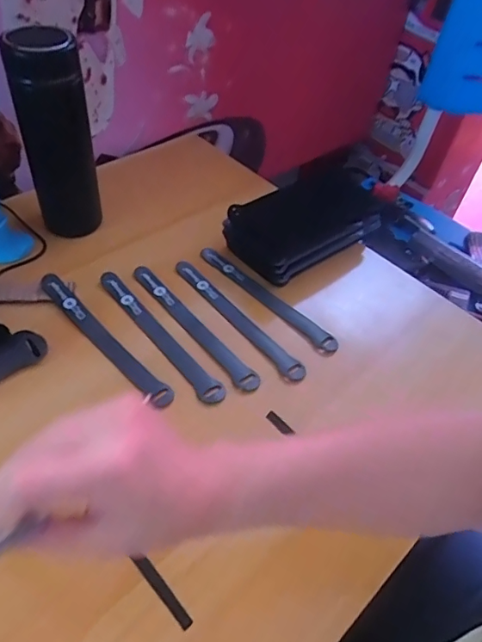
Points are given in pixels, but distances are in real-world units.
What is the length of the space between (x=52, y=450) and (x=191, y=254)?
414mm

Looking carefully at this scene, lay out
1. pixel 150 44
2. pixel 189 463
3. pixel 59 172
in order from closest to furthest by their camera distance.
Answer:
pixel 189 463
pixel 59 172
pixel 150 44

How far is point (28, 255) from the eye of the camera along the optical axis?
1.928 feet

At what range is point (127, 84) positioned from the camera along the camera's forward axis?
76.1cm

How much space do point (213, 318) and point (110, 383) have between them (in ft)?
0.45

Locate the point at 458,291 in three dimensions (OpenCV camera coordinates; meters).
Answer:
(0.319, -0.044, 0.722)

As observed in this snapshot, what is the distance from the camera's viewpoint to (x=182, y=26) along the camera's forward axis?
30.37 inches

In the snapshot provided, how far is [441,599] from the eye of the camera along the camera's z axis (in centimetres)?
44.4

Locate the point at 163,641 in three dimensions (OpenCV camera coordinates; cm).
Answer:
(-5.3, 22.1, 33.9)

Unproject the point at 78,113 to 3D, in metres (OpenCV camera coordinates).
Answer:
(-0.179, -0.229, 0.543)

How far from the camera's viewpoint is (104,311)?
20.74 inches

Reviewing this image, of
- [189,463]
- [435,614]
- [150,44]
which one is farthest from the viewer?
[150,44]

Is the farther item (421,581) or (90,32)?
(90,32)

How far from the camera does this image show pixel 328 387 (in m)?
0.52

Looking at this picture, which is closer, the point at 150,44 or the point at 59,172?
the point at 59,172

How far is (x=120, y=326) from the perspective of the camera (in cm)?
51.4

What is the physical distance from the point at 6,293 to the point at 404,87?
1.33 m

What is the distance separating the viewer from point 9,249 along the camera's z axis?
0.59 metres

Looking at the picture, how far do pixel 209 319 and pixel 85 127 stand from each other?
0.26 m

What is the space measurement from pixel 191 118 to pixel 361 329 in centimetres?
50.3

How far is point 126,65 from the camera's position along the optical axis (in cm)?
73.4

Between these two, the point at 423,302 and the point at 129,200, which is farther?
the point at 129,200

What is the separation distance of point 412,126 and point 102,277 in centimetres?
114.5
